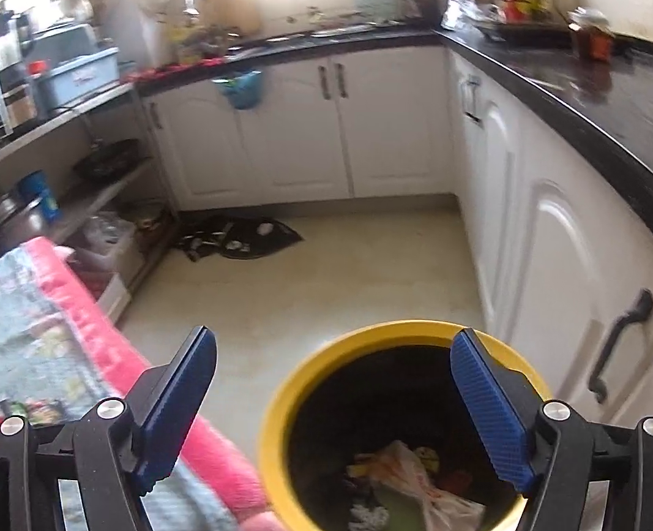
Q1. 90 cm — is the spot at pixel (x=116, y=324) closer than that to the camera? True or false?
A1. false

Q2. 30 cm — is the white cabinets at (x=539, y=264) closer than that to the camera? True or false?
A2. false

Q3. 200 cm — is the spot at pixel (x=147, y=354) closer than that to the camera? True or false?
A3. true

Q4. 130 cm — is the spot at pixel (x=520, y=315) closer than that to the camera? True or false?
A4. true

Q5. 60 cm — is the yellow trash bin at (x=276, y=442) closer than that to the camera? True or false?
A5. true

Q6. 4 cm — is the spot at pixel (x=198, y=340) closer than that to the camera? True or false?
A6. false

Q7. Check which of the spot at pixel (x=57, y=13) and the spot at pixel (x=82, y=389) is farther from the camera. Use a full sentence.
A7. Of the two, the spot at pixel (x=57, y=13) and the spot at pixel (x=82, y=389), the farther is the spot at pixel (x=57, y=13).

